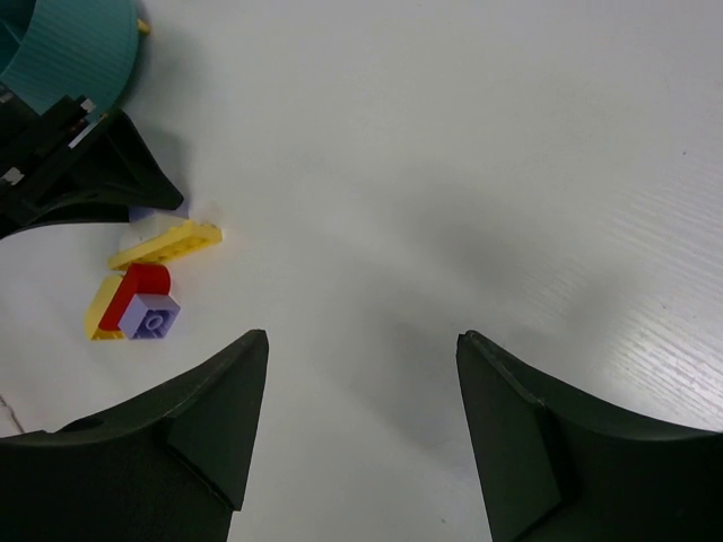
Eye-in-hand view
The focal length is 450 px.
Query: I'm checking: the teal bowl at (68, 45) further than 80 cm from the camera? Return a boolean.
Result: false
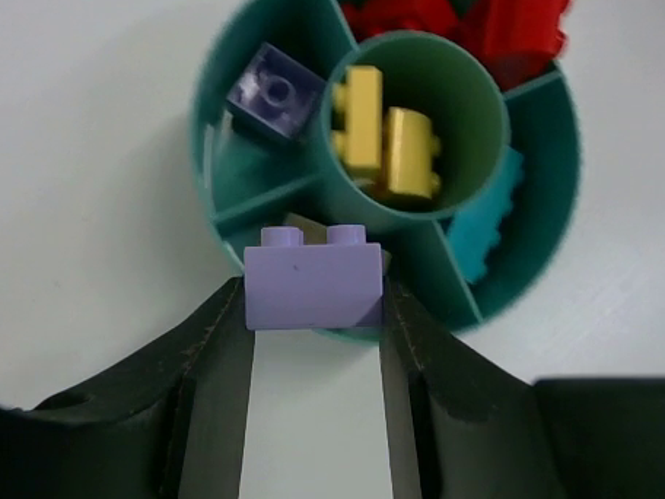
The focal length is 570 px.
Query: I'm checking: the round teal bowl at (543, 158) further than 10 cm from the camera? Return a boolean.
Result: true
